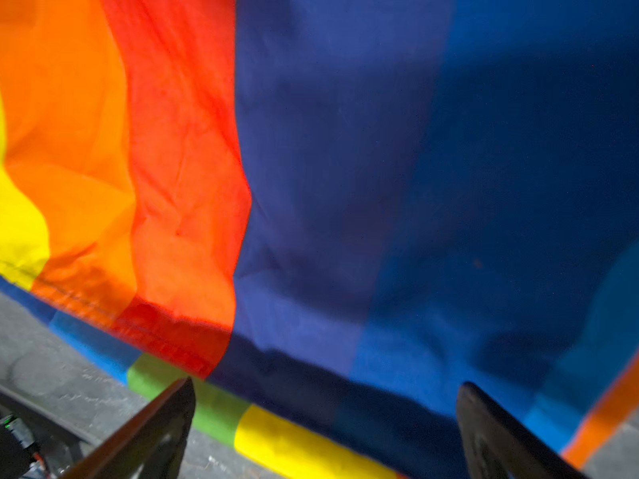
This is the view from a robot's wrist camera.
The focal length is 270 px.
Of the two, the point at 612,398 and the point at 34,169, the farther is the point at 34,169.
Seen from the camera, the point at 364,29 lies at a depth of 3 inches.
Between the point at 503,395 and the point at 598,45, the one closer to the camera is the point at 598,45.
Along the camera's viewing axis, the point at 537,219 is 3 inches out.
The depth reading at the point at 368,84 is 3 inches.
